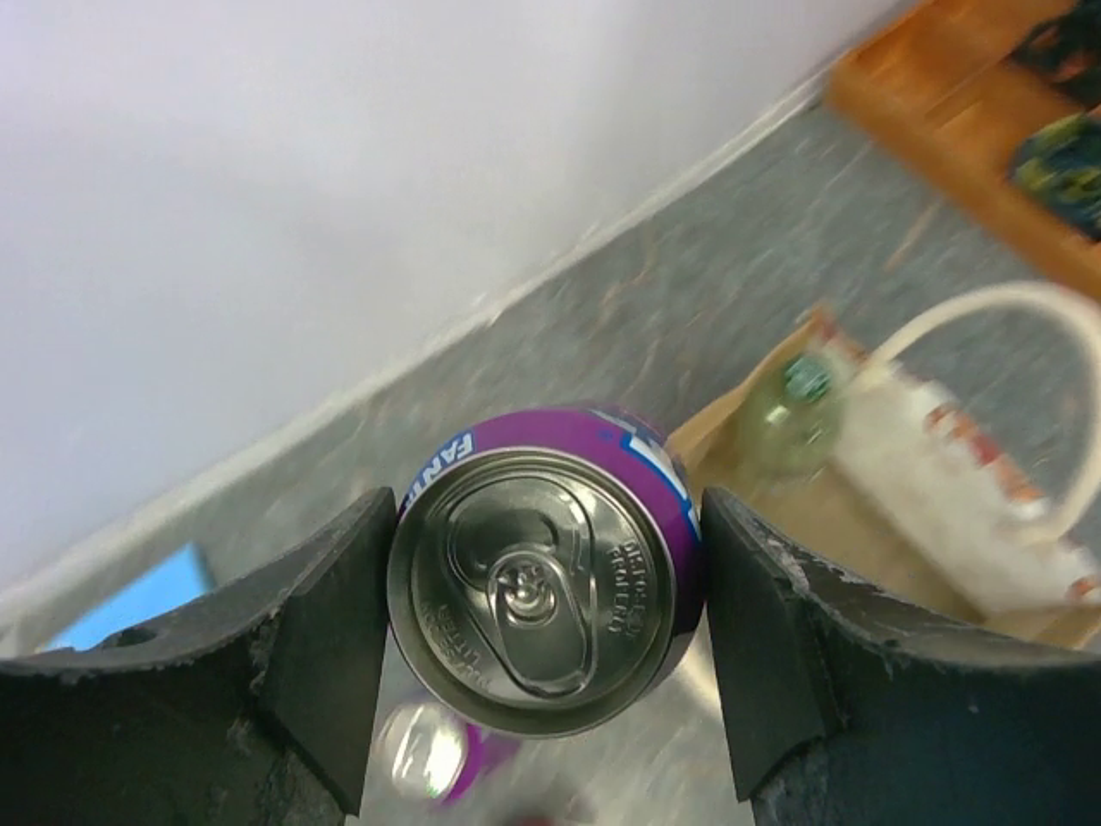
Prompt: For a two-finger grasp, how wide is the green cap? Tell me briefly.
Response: About 2.5 cm across.

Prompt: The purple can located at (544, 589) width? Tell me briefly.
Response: Something like 5.8 cm.

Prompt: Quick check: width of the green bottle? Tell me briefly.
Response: Maybe 5.9 cm.

